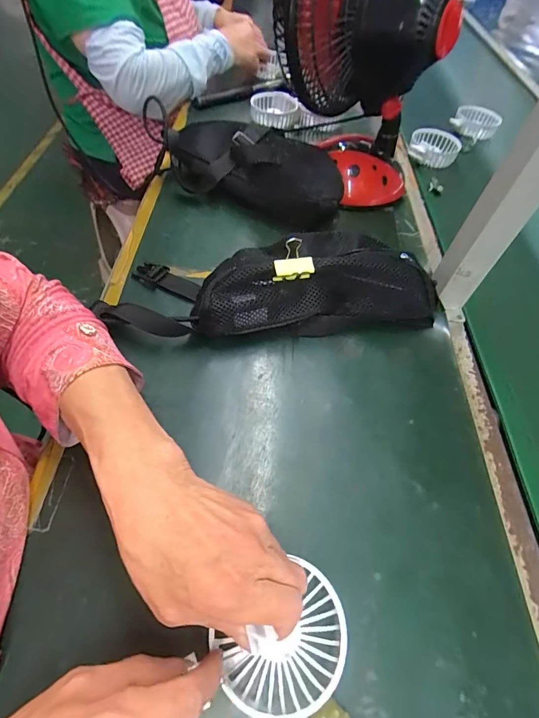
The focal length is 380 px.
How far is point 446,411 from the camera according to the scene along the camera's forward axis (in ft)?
1.267

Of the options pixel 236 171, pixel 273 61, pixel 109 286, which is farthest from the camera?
pixel 273 61

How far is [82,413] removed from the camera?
10.24 inches

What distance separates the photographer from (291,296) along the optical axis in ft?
1.352

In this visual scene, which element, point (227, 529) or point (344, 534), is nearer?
point (227, 529)

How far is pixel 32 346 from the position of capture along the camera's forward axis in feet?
0.949

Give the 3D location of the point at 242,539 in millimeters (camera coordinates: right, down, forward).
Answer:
(-16, 107, 223)

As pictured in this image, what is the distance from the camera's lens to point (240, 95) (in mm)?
753

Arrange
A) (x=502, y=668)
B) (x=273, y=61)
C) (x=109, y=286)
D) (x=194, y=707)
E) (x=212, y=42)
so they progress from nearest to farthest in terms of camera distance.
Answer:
(x=194, y=707)
(x=502, y=668)
(x=109, y=286)
(x=212, y=42)
(x=273, y=61)

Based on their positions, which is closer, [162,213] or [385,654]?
[385,654]

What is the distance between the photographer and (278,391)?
0.393 meters

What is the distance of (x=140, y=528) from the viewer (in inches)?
8.65

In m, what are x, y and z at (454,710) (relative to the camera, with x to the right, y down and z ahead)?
(0.125, 0.238, 0.255)

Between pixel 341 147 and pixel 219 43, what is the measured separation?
0.382 meters

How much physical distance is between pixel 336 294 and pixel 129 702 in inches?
14.67

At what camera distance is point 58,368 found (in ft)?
0.903

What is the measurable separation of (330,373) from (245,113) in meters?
0.603

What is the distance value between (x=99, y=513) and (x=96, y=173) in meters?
0.854

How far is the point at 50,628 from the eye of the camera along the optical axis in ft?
0.877

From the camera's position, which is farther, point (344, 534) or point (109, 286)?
point (109, 286)

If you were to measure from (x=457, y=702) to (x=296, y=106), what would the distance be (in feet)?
2.758

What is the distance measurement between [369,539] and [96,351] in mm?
269

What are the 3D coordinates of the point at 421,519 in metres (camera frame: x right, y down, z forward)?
(0.132, 0.139, 0.326)
